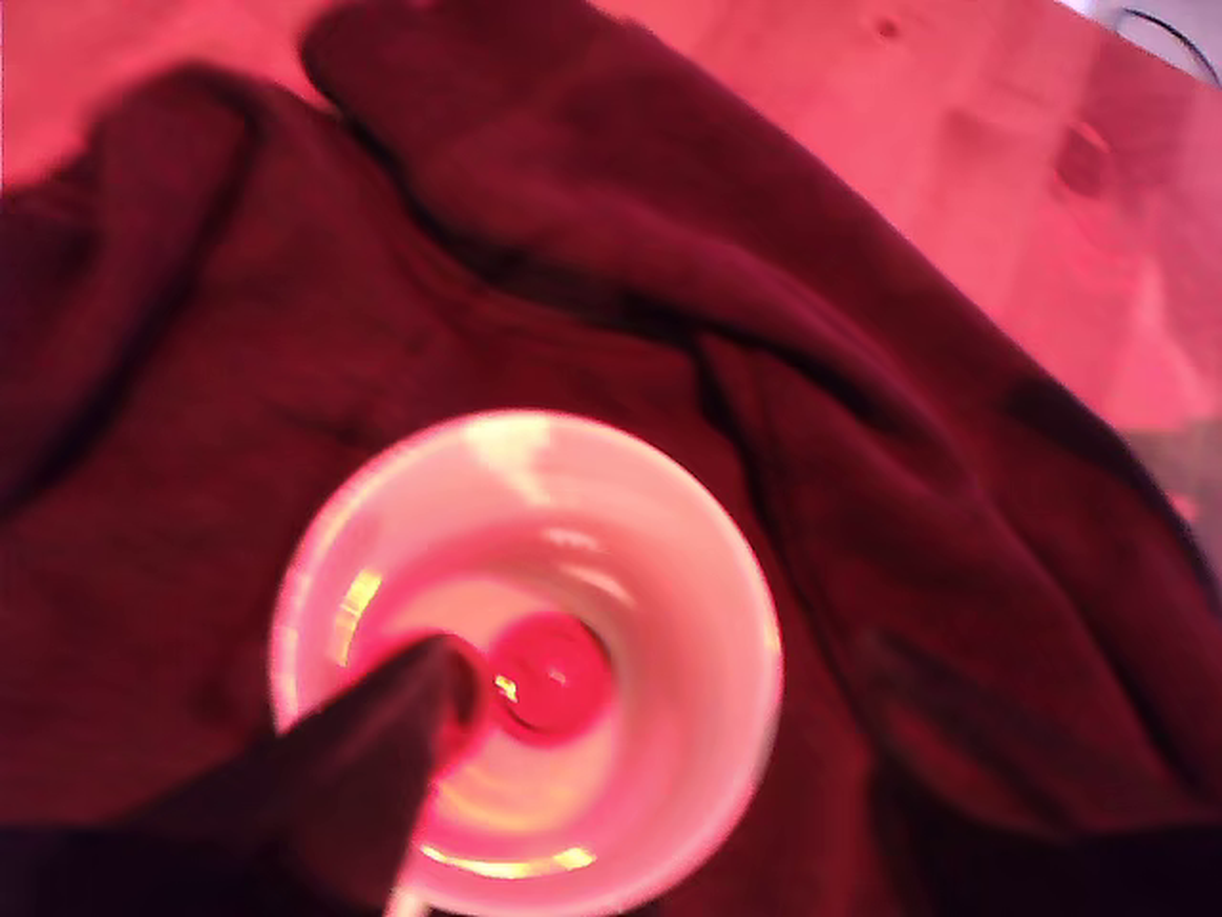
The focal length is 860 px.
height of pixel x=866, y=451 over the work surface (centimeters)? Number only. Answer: 2.6
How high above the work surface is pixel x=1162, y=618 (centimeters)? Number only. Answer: 1.9
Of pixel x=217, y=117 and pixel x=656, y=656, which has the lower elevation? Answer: pixel x=217, y=117
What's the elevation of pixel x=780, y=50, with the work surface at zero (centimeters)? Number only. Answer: 0.0
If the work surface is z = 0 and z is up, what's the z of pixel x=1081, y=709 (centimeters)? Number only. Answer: 2.2
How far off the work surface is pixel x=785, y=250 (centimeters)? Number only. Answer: 1.7
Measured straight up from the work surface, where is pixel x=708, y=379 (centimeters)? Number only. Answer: 1.9
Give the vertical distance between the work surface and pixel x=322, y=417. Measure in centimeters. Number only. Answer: 1.8
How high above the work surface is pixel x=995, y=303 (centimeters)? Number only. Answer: 0.0
